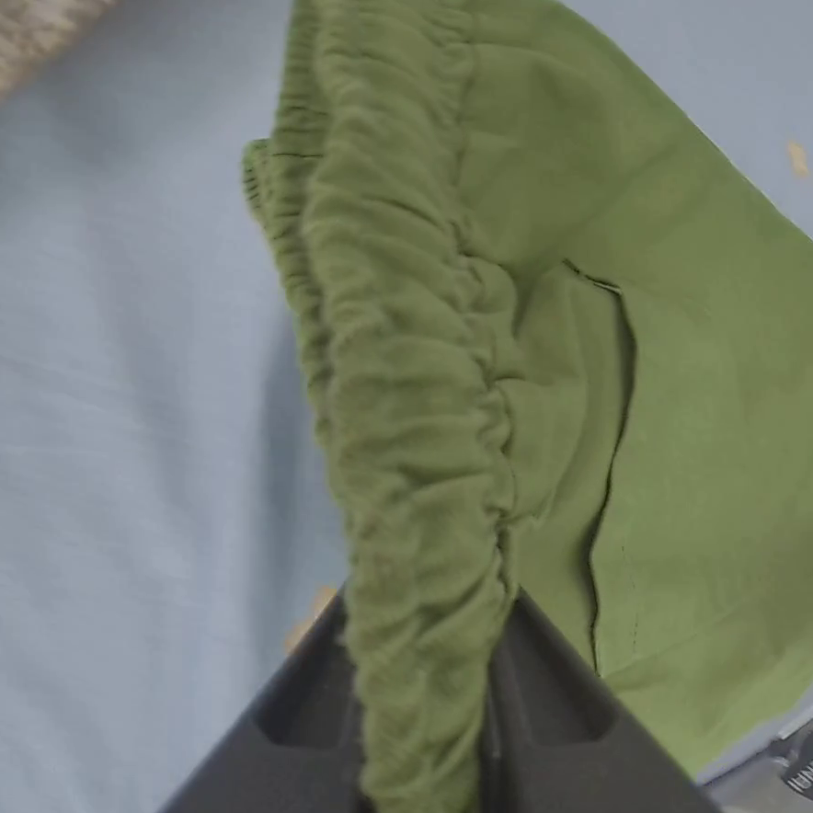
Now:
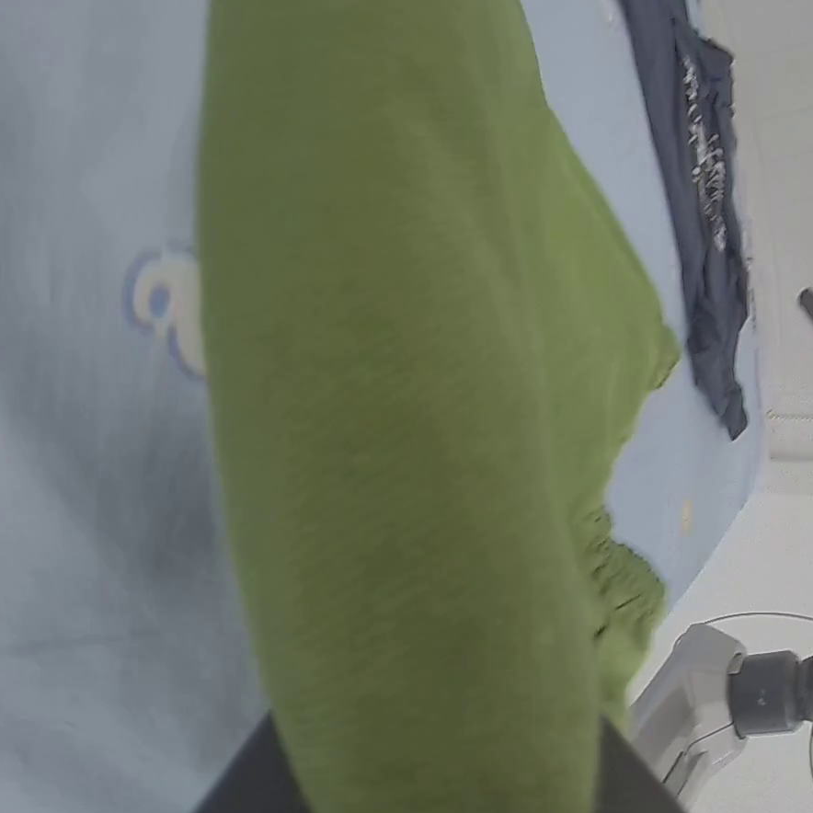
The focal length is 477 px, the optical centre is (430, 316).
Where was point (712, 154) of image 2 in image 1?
out of view
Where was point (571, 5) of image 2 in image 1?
out of view
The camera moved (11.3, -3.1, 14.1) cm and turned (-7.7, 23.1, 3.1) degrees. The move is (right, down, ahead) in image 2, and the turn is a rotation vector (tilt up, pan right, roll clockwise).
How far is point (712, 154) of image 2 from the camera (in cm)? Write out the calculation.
Same point in image 1: out of view, so can't triangulate
Depth by eye: about 56.2 cm
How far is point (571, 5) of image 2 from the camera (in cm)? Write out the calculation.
Same point in image 1: out of view, so can't triangulate
Depth by eye: about 32.1 cm
